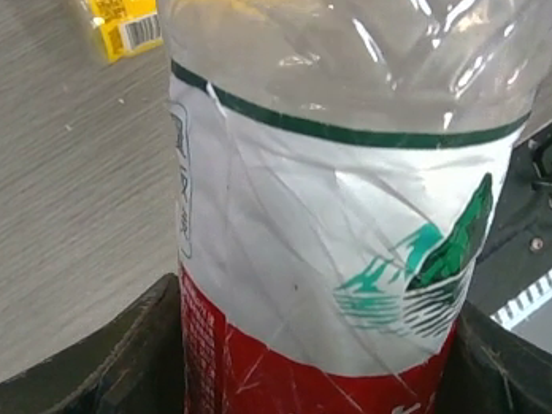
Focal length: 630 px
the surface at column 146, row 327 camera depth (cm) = 11.1
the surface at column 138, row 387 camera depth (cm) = 9.8
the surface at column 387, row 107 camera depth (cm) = 8.0
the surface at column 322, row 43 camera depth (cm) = 7.9
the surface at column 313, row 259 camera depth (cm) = 9.0
